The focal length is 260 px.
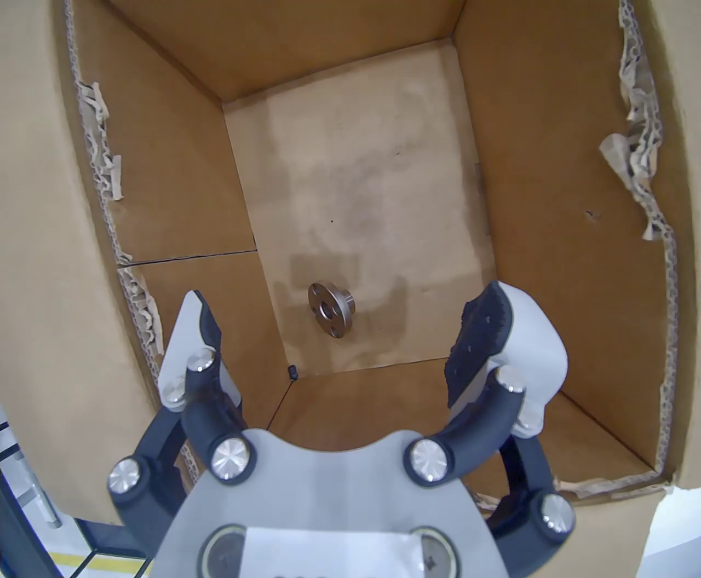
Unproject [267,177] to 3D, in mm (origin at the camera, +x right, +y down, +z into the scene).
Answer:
(-71, -99, 251)

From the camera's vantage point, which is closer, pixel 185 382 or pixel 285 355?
pixel 185 382

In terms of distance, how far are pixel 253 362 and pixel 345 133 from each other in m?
0.215

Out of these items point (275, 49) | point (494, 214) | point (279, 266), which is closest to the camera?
point (275, 49)

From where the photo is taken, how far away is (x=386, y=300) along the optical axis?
0.258m

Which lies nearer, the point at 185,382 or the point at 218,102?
the point at 185,382

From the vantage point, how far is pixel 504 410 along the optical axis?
0.205ft

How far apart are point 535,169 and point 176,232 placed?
0.223 metres

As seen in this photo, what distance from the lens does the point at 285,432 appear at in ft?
0.670

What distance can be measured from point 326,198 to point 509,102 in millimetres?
157

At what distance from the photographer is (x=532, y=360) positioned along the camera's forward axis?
0.072 meters

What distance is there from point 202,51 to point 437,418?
0.311 m

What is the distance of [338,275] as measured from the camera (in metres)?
0.260

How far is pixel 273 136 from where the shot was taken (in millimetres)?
243

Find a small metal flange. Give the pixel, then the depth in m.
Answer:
(330, 308), 0.234 m

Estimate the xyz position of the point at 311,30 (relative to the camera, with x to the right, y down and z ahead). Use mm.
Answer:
(-21, -180, 177)

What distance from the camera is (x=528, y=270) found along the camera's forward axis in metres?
0.191

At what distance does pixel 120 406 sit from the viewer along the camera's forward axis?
0.124 metres
